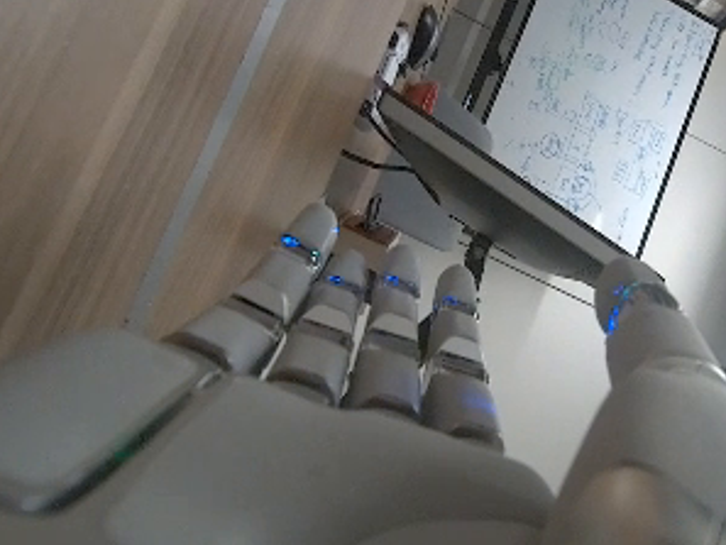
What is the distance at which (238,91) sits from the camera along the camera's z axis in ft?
1.026

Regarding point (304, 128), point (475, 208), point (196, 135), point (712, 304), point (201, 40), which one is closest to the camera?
point (201, 40)

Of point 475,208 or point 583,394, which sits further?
point 583,394

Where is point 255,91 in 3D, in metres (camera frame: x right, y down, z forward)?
(-0.056, -0.094, 0.330)

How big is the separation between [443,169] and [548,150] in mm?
1366

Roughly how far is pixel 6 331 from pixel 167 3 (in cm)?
12.4

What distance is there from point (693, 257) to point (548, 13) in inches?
42.11

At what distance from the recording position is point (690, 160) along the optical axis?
6.595 ft

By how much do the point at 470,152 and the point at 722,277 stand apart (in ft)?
6.427

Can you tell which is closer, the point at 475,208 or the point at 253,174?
the point at 253,174

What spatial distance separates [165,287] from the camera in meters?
0.331

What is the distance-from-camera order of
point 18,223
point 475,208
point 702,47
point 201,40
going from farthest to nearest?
1. point 702,47
2. point 475,208
3. point 201,40
4. point 18,223

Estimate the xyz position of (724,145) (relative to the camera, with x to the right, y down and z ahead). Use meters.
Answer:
(1.500, -0.498, 1.978)

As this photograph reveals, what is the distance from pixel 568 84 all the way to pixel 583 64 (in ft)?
0.283

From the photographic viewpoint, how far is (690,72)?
69.60 inches

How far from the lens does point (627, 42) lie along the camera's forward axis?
1.796 meters

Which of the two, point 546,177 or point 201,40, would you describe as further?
point 546,177

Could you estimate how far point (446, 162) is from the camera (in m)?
0.586

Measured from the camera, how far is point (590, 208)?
181.1 cm

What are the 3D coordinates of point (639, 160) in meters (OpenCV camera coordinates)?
(0.997, -0.381, 1.790)

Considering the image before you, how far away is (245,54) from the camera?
0.303m

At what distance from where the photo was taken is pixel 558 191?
5.975 feet

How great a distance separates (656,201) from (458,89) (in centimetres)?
80.9
